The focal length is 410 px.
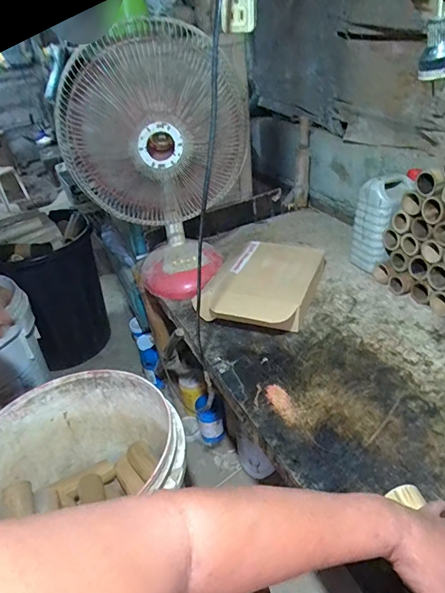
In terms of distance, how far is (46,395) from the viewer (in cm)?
89.3

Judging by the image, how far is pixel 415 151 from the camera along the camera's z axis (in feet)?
3.671

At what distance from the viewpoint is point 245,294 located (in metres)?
0.916

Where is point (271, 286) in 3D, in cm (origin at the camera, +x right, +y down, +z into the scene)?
(11.0, -2.2, 93.3)

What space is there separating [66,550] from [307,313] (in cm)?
77.3

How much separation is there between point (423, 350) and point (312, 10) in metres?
1.070

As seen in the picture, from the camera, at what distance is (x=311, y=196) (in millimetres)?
1518

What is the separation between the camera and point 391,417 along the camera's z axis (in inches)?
27.24

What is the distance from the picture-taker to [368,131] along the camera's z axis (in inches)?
48.44

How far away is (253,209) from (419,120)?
0.534 meters

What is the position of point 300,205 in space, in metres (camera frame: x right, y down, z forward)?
(0.271, -0.318, 1.437)

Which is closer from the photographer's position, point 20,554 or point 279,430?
point 20,554

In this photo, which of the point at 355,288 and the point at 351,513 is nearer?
the point at 351,513

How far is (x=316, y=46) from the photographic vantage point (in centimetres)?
132.2

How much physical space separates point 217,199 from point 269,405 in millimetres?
514

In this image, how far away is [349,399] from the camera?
733 millimetres

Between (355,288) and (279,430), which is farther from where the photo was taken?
(355,288)

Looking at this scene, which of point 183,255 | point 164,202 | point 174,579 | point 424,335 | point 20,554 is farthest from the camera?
point 183,255

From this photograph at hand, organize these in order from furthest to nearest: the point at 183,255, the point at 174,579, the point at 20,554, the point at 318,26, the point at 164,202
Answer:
the point at 318,26 → the point at 183,255 → the point at 164,202 → the point at 174,579 → the point at 20,554

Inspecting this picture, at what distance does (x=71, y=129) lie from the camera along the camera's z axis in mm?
874

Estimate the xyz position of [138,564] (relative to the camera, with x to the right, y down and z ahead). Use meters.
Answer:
(-0.056, 0.178, 0.275)

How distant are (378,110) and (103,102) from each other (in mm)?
778

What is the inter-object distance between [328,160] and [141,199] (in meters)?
0.760
